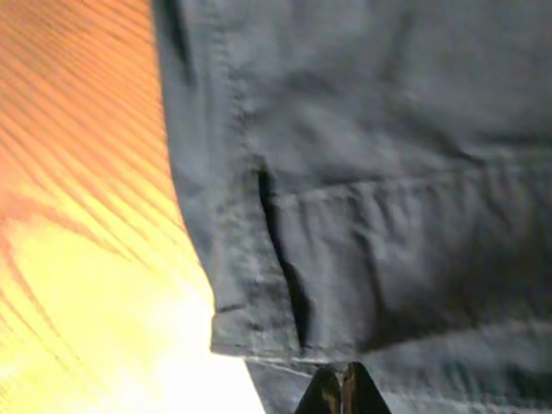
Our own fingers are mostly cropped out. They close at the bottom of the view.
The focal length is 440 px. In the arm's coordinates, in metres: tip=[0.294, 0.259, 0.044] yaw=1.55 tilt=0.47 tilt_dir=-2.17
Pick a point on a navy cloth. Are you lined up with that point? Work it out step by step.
Navy cloth: pixel (477, 229)
Going straight down, the gripper lands at: (410, 310)
Gap right in the picture: about 0.021 m
Gap up in the picture: about 0.029 m
Picture right, in the arm's axes = (cos(yaw), sin(yaw)) = (cos(1.55), sin(1.55)) = (0.021, 1.000)
Picture up, in the arm's axes = (-sin(yaw), cos(yaw)) = (-1.000, 0.021)
Move = gap right * picture right + gap up * picture up = 0.021 * (0.021, 1.000) + 0.029 * (-1.000, 0.021) = (-0.029, 0.022) m
Goal = tip + move = (0.294, 0.259) + (-0.029, 0.022) = (0.265, 0.281) m
Length of the move = sqrt((-0.029)^2 + 0.022^2) = 0.036 m
Lined up (within 0.02 m)? 0.036 >= 0.02, so no
